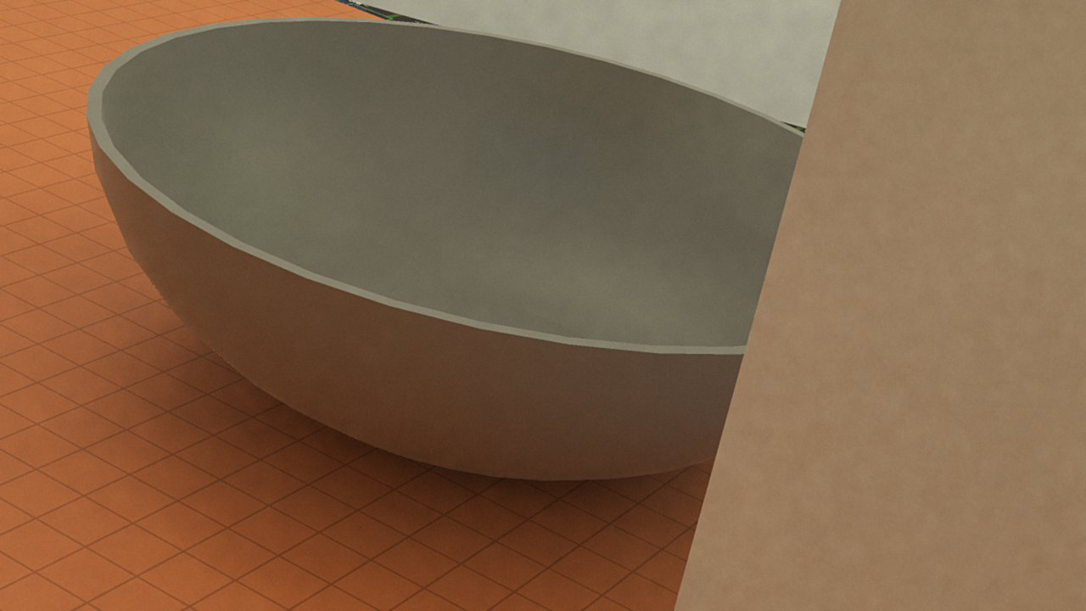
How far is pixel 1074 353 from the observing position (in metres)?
0.179

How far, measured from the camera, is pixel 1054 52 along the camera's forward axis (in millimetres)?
177

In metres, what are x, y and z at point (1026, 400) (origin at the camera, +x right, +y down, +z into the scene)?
(0.047, 0.009, 0.184)

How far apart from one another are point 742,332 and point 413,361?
0.139 meters

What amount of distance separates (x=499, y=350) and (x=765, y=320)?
0.130 m

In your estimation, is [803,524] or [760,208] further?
[760,208]

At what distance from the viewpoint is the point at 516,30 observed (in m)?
3.986

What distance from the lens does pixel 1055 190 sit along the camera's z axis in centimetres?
17.8

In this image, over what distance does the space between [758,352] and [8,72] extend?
407 millimetres

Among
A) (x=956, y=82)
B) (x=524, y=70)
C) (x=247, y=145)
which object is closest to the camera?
(x=956, y=82)

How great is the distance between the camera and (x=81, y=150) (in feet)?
1.709

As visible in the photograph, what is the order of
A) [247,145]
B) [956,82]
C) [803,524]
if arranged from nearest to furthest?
[956,82] → [803,524] → [247,145]

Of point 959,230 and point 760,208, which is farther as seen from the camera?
point 760,208

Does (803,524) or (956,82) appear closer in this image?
(956,82)

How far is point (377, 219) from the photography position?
48.4 centimetres

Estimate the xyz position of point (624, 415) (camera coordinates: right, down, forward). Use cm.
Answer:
(1.5, 2.0, 34.8)

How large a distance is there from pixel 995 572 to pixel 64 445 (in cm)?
23.6

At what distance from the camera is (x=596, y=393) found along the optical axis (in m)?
0.342

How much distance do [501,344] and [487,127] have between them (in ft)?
0.580

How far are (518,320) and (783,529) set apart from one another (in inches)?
10.23

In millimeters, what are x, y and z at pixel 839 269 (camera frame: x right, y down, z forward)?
(31, -4, 200)

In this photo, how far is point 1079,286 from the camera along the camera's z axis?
0.582 feet

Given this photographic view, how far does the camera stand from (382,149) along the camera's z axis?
49.2 cm
